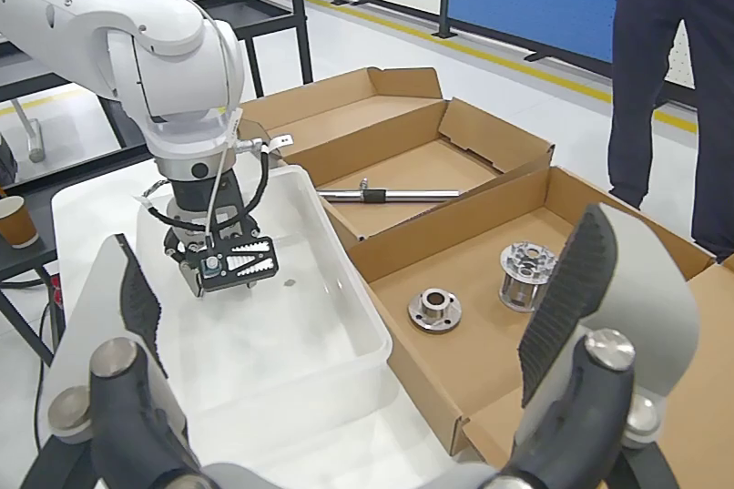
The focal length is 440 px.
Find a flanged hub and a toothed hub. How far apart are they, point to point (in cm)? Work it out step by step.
Flanged hub: pixel (433, 308), depth ≈ 45.5 cm
Toothed hub: pixel (525, 262), depth ≈ 44.5 cm
Gap across the image ≈ 10.5 cm
Depth gap = 45.5 - 44.5 = 1.0 cm
Total distance = √(gap across the image² + depth gap²) = √(10.5² + 1.0²) = 10.5 cm
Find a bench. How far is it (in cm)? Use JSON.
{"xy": [345, 429], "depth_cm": 36.8}
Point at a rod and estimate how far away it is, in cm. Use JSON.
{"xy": [391, 195], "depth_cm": 62.5}
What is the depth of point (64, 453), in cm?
7.3
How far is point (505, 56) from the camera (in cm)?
266.3
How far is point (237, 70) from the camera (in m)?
0.381
